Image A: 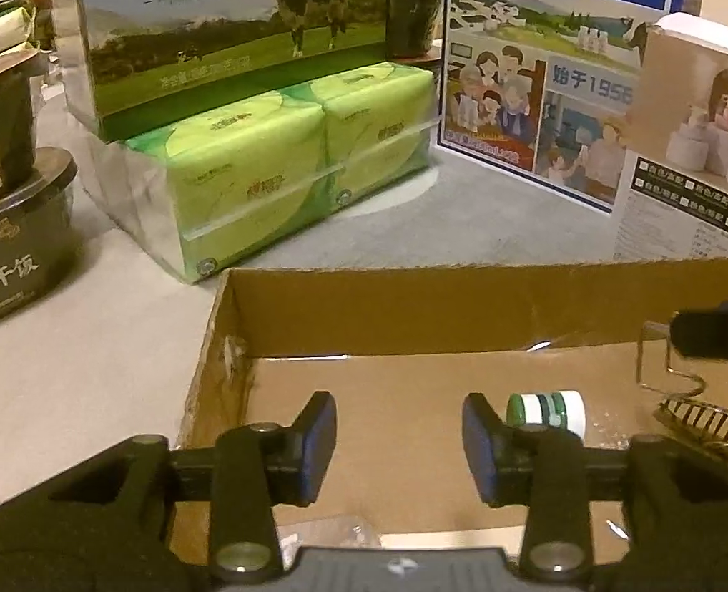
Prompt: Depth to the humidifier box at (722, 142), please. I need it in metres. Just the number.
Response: 0.267

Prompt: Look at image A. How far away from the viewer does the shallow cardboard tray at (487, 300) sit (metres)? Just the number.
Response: 0.279

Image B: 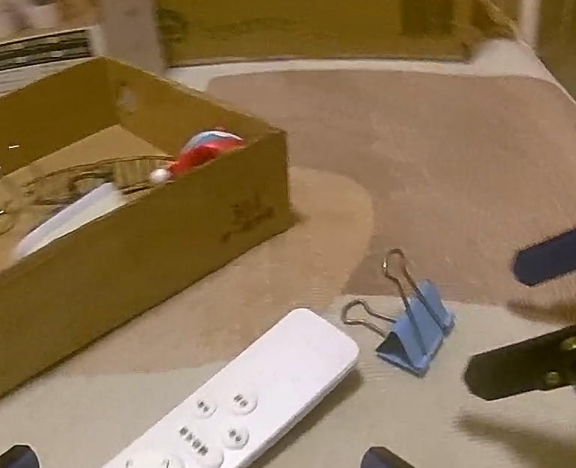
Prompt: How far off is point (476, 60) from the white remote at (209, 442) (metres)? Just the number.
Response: 0.501

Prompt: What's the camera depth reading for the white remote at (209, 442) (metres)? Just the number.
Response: 0.199

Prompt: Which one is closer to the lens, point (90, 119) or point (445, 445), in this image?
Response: point (445, 445)

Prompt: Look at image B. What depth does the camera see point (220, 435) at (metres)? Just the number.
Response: 0.202

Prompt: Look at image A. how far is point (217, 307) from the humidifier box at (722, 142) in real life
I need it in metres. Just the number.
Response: 0.307

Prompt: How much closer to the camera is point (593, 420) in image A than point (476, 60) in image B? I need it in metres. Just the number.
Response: 0.293

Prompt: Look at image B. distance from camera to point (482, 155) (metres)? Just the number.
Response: 0.399

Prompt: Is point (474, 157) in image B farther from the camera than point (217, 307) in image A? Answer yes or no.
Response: Yes

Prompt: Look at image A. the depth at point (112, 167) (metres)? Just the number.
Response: 0.368

